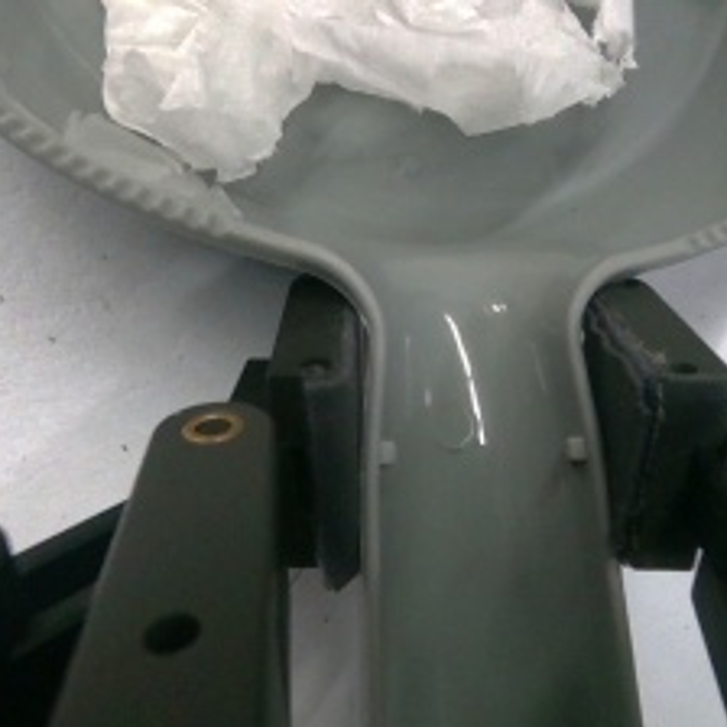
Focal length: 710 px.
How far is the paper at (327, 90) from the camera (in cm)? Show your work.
Real span ≈ 7.9 cm
Edges: (105, 90), (611, 90)
Apparent span = 611 - 105 = 506 px
Distance = focal length · real span / apparent span = 710 · 7.9 / 506 = 11.1 cm
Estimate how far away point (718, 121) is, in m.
0.120
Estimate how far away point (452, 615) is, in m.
0.079
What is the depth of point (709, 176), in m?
0.113
